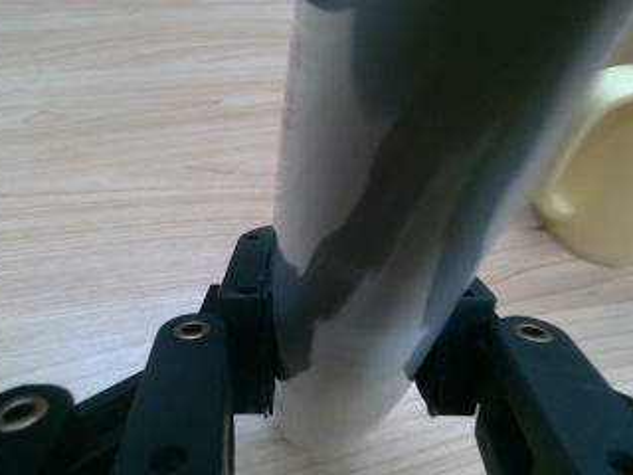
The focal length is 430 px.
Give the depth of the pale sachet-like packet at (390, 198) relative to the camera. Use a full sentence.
The pale sachet-like packet at (390, 198) appears at a camera distance of 53 mm.
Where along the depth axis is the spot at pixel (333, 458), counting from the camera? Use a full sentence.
Relative to the camera, the spot at pixel (333, 458) sits at a depth of 153 mm.
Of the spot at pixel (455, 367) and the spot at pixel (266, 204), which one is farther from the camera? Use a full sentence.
From the camera's viewpoint, the farther of the spot at pixel (266, 204) and the spot at pixel (455, 367) is the spot at pixel (266, 204).
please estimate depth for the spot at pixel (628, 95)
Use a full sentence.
The depth of the spot at pixel (628, 95) is 155 mm.
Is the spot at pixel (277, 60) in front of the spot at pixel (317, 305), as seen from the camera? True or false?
false
